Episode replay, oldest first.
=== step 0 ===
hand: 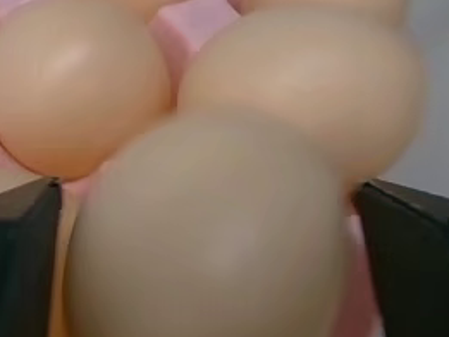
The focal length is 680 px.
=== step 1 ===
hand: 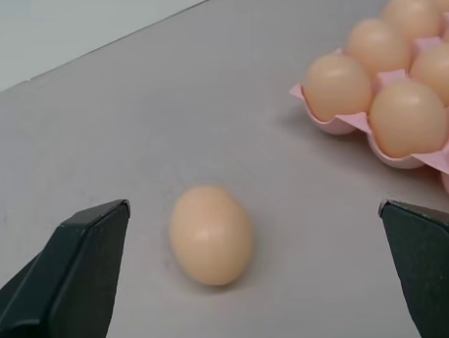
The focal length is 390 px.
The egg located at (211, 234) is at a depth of 16.1 cm.
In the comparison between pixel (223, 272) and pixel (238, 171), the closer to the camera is pixel (223, 272).
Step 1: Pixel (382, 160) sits 21.5 cm from the camera.
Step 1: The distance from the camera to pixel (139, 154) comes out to 23.7 cm.
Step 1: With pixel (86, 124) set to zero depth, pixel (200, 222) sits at -9.6 cm.
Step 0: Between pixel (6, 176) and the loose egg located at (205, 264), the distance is 5.0 cm.
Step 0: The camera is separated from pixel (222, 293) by 8.4 cm.
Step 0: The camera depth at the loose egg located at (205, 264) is 8.5 cm.
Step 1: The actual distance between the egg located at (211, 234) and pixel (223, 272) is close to 1.7 cm.
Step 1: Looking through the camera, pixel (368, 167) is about 22.6 cm away.
